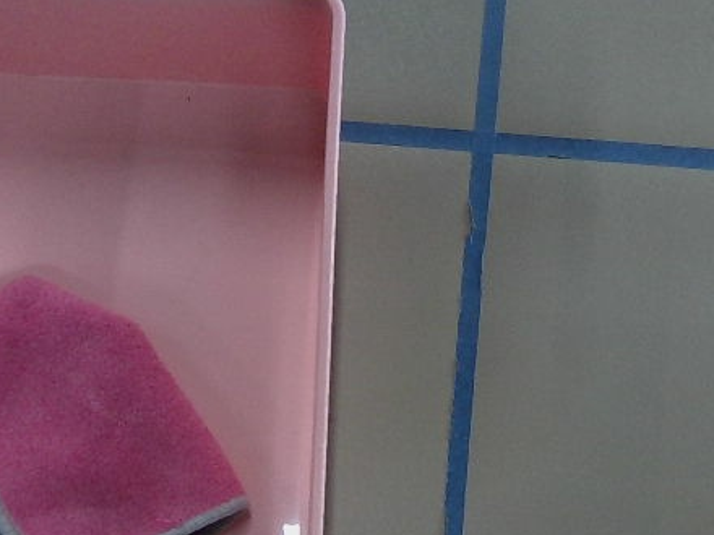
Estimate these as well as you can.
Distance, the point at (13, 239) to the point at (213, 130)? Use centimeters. 10.9 centimetres
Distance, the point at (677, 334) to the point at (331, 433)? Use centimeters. 17.5 centimetres
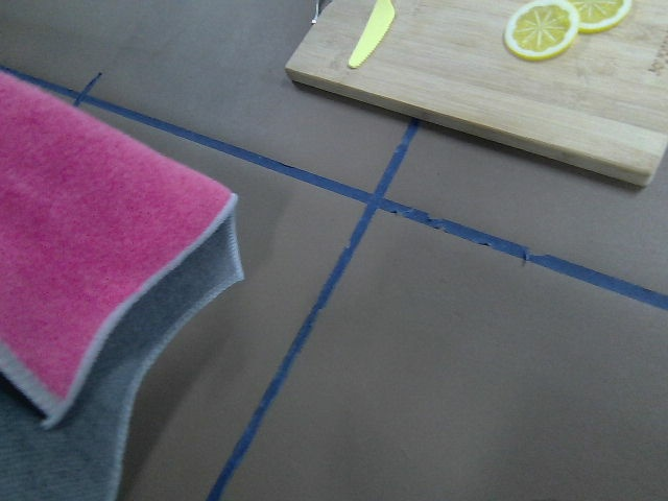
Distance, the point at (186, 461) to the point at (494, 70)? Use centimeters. 39.9 centimetres
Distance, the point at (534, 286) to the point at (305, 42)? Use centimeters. 32.3 centimetres
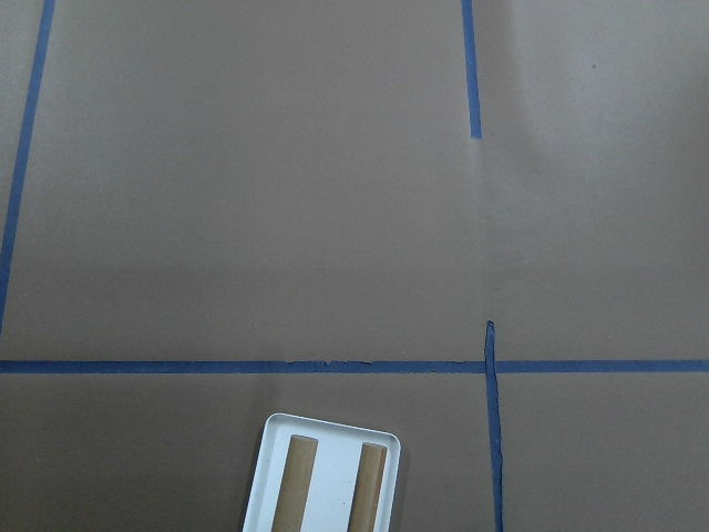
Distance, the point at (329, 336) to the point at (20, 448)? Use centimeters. 25.2 centimetres
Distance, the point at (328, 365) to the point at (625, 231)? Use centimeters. 28.8 centimetres
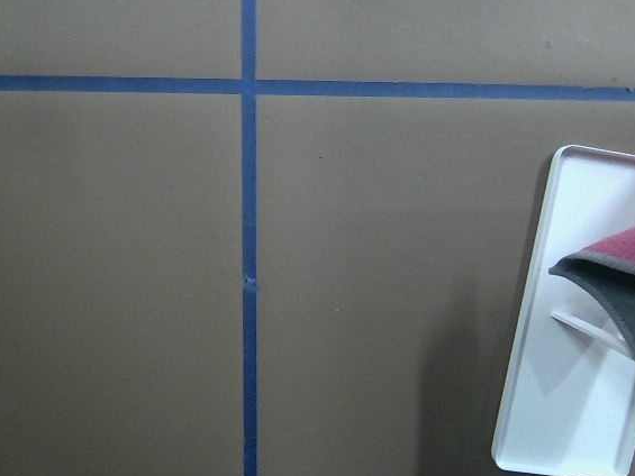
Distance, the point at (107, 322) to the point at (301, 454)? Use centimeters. 17.0 centimetres
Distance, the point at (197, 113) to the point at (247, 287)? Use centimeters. 12.4 centimetres
